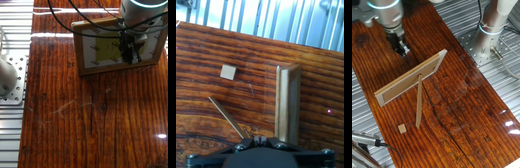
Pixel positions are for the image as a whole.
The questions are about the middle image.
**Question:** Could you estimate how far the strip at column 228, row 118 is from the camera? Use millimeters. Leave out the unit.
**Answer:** 500

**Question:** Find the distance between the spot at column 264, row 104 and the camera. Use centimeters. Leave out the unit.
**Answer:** 52.7

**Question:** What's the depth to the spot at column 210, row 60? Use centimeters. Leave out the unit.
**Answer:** 51.2

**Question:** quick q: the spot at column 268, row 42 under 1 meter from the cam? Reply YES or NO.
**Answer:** YES

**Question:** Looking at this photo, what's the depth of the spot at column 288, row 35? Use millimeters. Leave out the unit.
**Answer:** 505

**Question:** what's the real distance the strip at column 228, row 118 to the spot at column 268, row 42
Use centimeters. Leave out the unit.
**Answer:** 20.6

